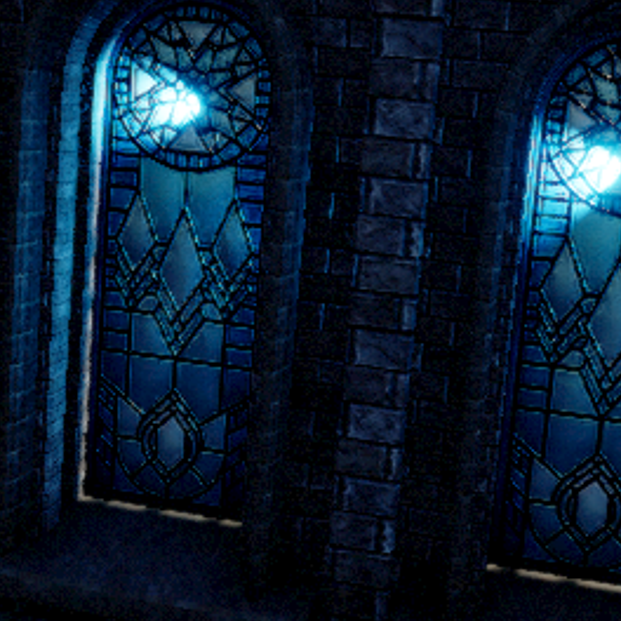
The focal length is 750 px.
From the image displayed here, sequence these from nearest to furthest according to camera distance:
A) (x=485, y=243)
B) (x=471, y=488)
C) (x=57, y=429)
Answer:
(x=485, y=243) → (x=471, y=488) → (x=57, y=429)

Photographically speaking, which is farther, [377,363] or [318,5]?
[377,363]

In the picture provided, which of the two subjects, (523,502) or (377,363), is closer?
(377,363)

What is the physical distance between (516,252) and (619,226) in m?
0.82

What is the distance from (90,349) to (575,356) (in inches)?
136

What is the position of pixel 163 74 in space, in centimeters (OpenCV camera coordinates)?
(-102, -167, 517)

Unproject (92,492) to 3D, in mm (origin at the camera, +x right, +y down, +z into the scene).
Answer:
(-1585, 1280, 6165)

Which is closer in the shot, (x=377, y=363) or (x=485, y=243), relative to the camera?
(x=485, y=243)

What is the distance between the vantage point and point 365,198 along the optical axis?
461 centimetres

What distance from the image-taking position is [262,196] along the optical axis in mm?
5240

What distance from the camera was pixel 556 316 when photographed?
16.4 ft

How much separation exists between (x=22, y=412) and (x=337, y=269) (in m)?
2.33

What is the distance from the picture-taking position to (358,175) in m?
4.62

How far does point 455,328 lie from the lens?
4770mm

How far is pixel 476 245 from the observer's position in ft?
15.1

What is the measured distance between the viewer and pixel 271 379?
484cm

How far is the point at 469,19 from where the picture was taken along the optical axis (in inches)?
167

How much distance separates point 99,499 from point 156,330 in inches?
54.7

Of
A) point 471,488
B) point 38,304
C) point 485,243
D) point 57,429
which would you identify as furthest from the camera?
point 57,429

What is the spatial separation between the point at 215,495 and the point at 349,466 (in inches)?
50.4

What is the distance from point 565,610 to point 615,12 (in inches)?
150

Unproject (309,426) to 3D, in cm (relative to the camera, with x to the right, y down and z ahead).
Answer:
(2, 71, 518)

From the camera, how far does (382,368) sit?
488 cm
